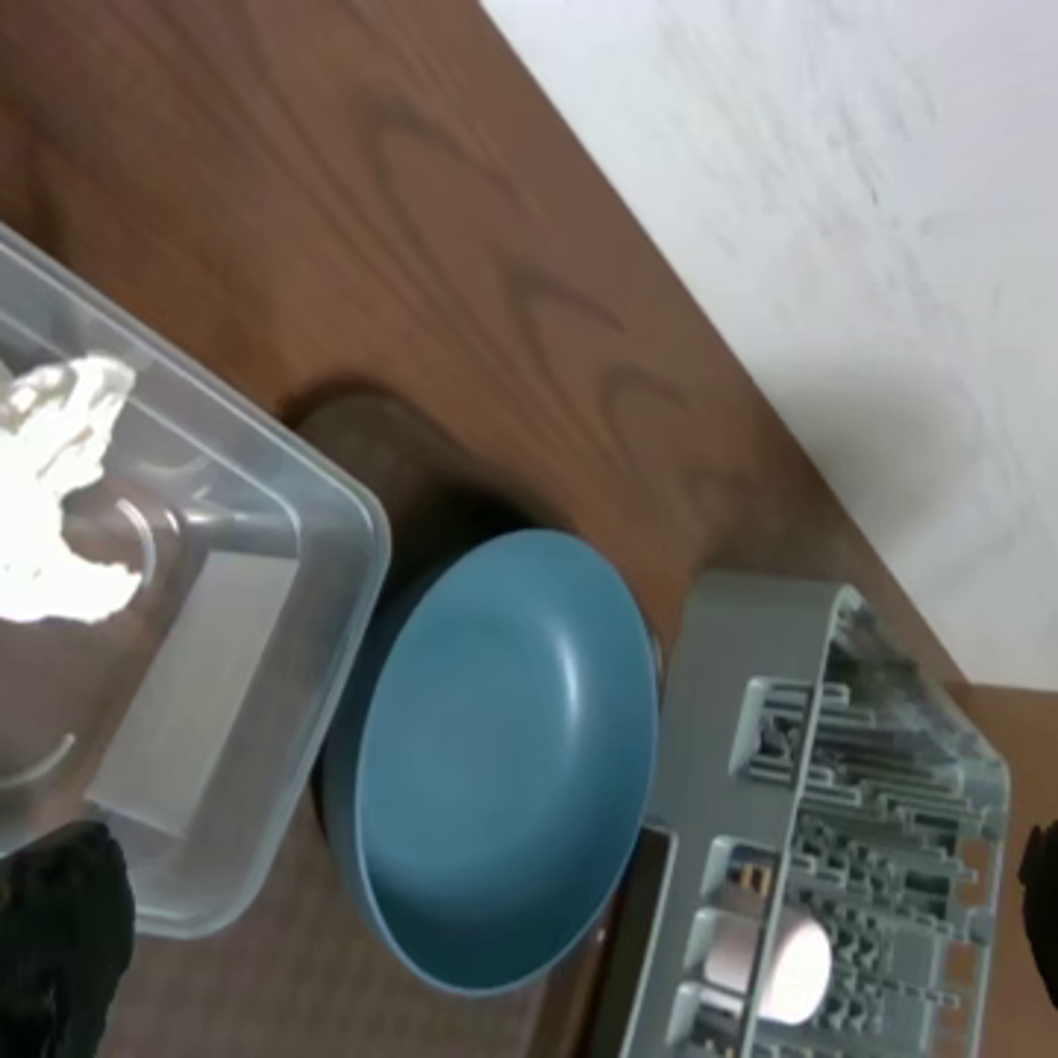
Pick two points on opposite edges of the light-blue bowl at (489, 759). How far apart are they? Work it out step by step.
True size: about 19.9 cm
Edges: (416, 972), (573, 538)
Size in the image = sqrt((573 - 416)^2 + (972 - 538)^2) = 462 px
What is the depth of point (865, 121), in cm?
46.8
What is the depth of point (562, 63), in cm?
48.7
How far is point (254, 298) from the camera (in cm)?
37.0
